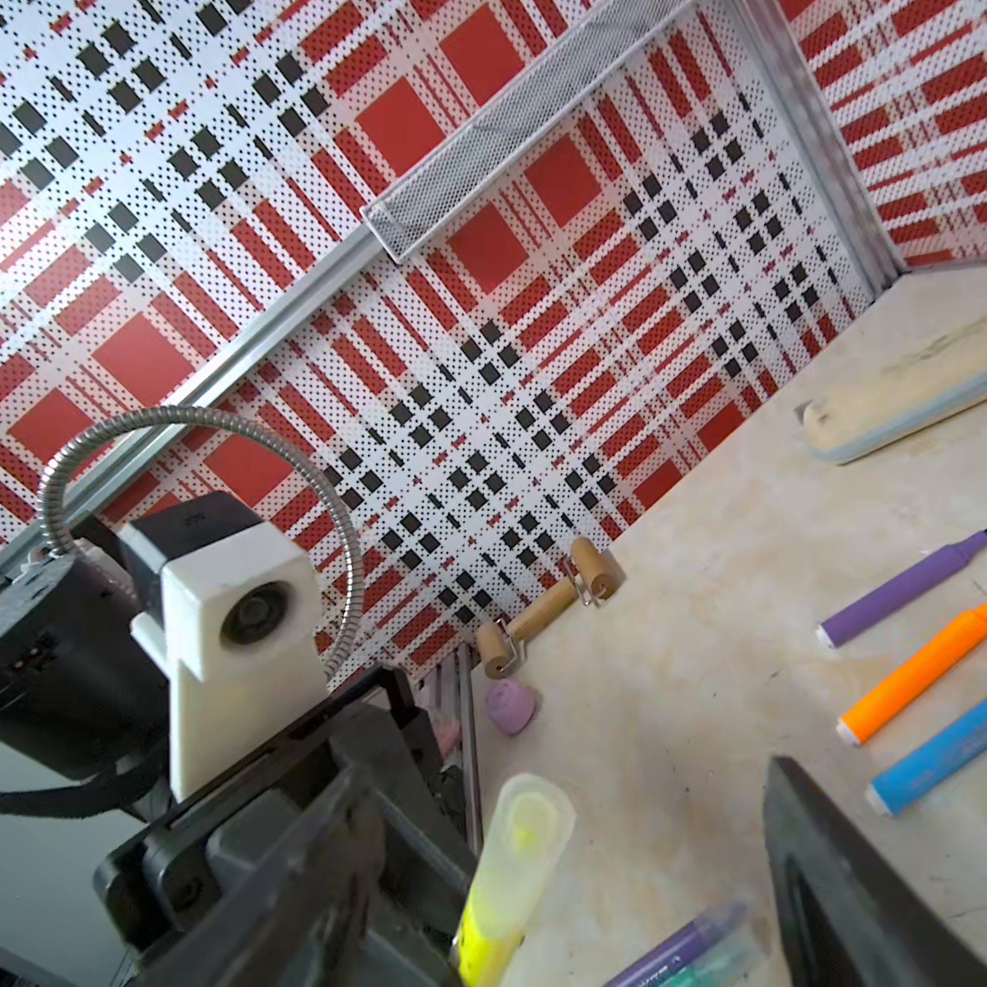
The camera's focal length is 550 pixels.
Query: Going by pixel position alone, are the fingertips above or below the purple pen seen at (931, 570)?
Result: Below
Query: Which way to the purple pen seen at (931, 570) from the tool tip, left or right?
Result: Right
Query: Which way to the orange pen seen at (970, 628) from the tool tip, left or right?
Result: Right
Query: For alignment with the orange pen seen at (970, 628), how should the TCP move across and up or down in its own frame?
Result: 21.8 cm to the right / 11.5 cm down
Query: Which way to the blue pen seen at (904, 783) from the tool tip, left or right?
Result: Right
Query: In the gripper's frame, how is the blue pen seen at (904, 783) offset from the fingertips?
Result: 16.2 cm to the right / 15.6 cm down / 12.1 cm forward
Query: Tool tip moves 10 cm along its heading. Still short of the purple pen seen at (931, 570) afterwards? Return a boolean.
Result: True
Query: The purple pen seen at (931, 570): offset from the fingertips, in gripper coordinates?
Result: 22.4 cm to the right / 11.3 cm down / 22.9 cm forward
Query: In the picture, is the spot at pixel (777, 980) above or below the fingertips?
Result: Below
